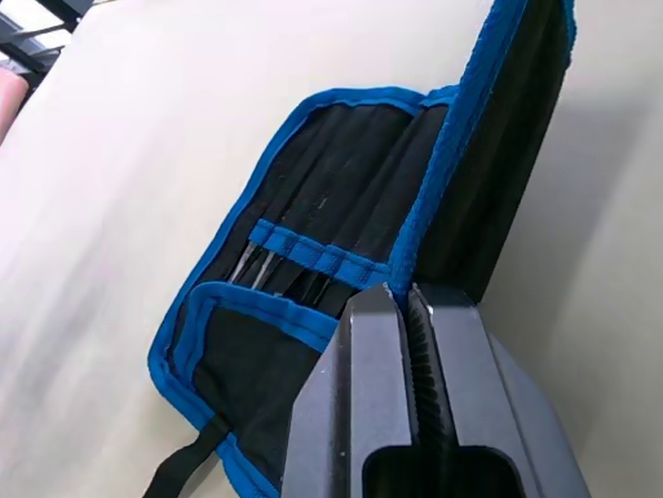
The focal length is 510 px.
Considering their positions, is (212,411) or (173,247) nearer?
(212,411)

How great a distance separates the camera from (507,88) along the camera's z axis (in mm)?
108

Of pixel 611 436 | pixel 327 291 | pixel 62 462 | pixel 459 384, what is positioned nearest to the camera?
pixel 459 384

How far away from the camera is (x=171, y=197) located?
1.009 feet

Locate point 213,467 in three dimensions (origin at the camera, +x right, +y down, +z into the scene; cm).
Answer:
(-4.7, 8.8, 20.3)

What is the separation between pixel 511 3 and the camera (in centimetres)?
10.1

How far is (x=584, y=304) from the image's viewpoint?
0.446ft

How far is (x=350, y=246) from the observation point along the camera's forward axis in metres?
0.196

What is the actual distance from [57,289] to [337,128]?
0.784ft

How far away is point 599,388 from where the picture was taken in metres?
0.125

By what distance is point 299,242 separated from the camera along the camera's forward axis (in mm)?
214

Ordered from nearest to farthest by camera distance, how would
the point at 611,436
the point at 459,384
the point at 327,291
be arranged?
the point at 459,384 → the point at 611,436 → the point at 327,291

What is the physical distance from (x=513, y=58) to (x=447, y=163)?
0.027 meters

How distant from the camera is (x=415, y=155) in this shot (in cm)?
19.7

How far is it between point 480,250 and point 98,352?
0.792 feet

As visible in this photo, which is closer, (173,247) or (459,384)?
(459,384)

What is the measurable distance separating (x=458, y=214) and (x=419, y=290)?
0.032 metres

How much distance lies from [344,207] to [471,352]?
0.474 feet

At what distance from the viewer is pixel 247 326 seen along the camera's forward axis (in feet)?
0.687

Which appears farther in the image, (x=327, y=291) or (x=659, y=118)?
(x=327, y=291)

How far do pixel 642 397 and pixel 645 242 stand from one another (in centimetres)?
4.2

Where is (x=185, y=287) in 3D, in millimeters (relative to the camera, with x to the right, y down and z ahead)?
(-71, 19, 250)

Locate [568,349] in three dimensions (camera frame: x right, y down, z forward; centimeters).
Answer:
(6.4, 2.7, 13.4)
